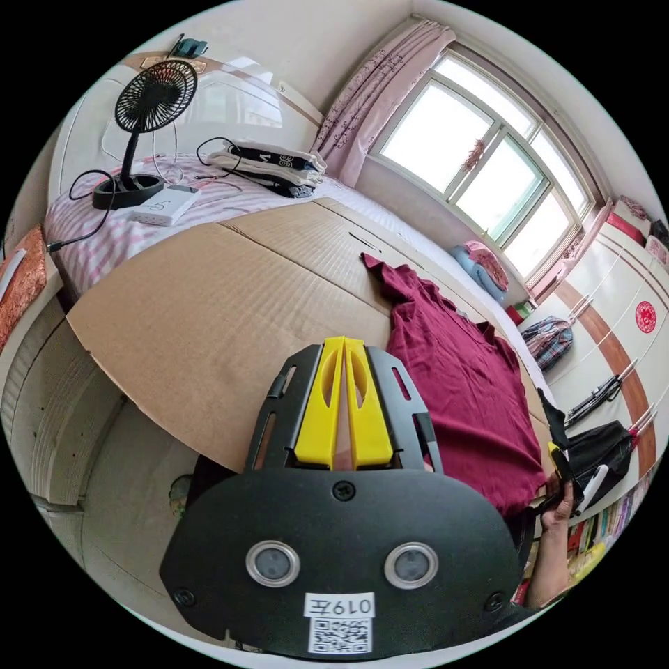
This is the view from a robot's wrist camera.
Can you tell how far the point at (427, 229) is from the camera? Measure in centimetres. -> I'd estimate 224.4 centimetres.
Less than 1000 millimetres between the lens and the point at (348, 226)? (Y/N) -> Y
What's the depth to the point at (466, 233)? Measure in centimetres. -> Roughly 212.6 centimetres.
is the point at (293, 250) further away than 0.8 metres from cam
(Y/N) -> N
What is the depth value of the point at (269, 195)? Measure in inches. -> I'd say 24.3 inches.
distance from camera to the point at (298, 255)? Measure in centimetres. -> That's 38.4 centimetres.
